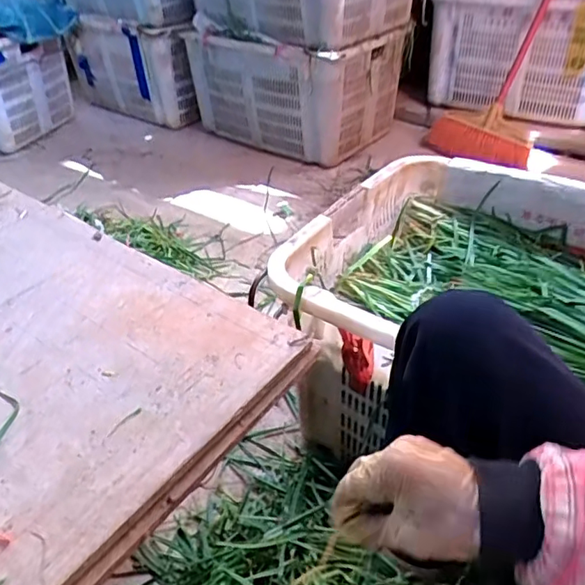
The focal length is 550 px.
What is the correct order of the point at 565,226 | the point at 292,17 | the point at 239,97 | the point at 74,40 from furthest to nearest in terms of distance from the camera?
the point at 74,40, the point at 239,97, the point at 292,17, the point at 565,226

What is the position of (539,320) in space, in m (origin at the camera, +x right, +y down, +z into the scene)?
(0.303, 0.035, 0.670)

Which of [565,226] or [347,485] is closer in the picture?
[347,485]

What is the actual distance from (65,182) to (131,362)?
1.28m

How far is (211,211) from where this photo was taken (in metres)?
1.49

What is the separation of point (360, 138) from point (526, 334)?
1.27m

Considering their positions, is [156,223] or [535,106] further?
[535,106]

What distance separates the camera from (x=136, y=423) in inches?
18.77

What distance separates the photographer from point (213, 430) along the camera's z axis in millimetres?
473

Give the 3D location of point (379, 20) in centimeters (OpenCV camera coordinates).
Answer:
(23.5, -73.1, 146.7)

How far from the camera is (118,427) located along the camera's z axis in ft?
1.55

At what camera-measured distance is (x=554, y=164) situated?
1638 mm

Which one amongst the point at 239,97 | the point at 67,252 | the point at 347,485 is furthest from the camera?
the point at 239,97

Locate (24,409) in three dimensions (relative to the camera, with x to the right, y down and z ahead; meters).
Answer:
(-0.242, 0.106, 0.491)

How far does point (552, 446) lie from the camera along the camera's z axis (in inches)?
13.49

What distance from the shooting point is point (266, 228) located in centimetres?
139.3

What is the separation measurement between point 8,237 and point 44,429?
0.34 m

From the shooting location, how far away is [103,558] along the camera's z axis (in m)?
0.40

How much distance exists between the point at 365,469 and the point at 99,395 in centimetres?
27.1

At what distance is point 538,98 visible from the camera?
176.1 centimetres

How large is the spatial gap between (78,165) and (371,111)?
3.048ft

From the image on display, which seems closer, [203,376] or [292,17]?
[203,376]

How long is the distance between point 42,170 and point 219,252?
0.75m
